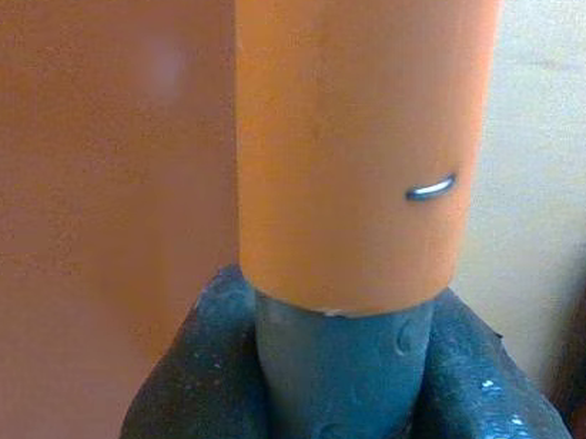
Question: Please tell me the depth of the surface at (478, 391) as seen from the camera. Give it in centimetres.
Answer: The camera is 6.3 cm from the surface at (478, 391).

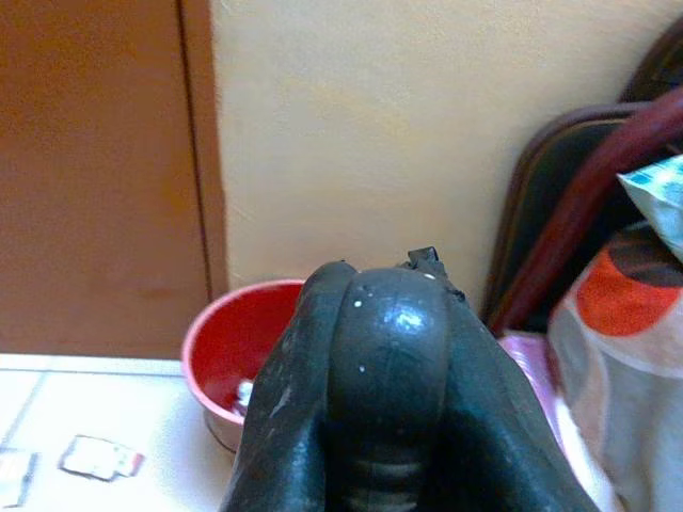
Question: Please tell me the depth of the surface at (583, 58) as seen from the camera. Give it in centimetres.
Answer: The camera is 56.2 cm from the surface at (583, 58).

